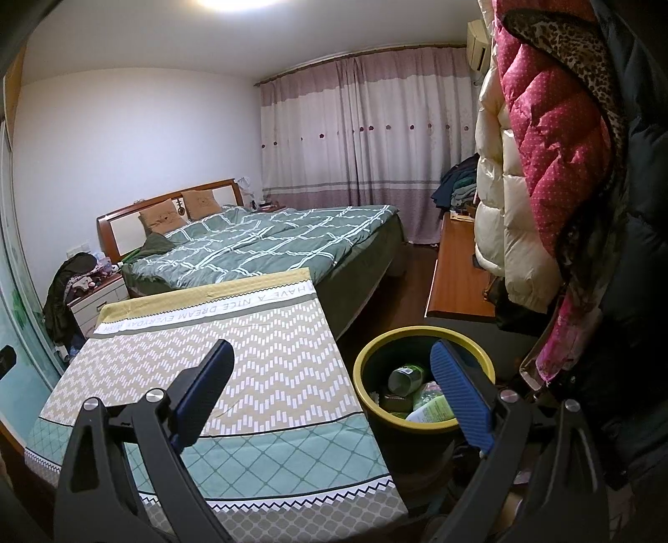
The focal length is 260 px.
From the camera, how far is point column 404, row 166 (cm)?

278.3

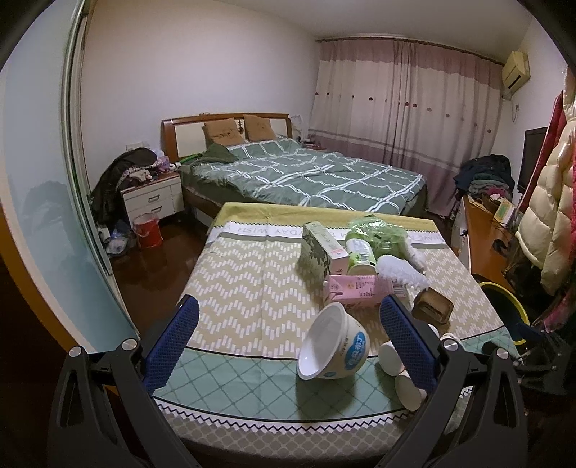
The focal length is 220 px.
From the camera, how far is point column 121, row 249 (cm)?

152.8

